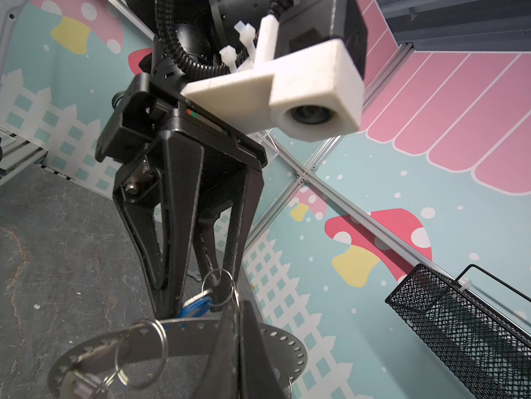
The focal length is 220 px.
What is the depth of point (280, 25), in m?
0.096
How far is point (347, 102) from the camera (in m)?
0.083
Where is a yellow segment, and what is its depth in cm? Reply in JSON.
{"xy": [70, 34], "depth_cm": 53.3}
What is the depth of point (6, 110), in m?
0.556
